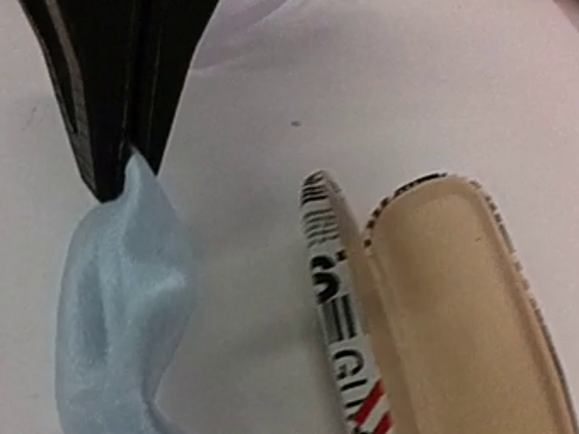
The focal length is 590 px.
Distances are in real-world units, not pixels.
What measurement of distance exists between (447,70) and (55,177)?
262 mm

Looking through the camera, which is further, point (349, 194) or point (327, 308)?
point (349, 194)

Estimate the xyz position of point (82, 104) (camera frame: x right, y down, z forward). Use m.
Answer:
(-0.037, -0.021, 0.101)

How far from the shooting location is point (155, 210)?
4.17 inches

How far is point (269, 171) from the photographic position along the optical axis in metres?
0.271

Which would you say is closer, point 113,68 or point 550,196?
point 113,68

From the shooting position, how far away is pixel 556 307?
300mm

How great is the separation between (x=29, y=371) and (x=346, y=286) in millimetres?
113

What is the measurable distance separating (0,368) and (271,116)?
0.576ft

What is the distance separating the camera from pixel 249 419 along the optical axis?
0.206 meters

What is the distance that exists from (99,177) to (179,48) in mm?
31

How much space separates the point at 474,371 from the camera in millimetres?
225

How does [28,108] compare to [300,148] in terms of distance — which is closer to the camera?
[28,108]

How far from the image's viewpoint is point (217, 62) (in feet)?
0.974

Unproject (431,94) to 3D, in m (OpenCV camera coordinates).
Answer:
(0.089, -0.076, 0.353)

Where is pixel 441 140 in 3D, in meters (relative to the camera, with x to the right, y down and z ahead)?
(0.089, -0.045, 0.332)

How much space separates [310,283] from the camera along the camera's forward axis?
24.7 cm

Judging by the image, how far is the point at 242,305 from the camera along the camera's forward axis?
229 mm

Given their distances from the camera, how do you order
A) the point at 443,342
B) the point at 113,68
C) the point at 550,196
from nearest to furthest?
the point at 113,68
the point at 443,342
the point at 550,196

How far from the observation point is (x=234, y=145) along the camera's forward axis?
0.271 m

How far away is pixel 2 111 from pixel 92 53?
17.1 centimetres

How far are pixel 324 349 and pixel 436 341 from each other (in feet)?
0.159

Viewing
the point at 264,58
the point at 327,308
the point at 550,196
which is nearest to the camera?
the point at 327,308
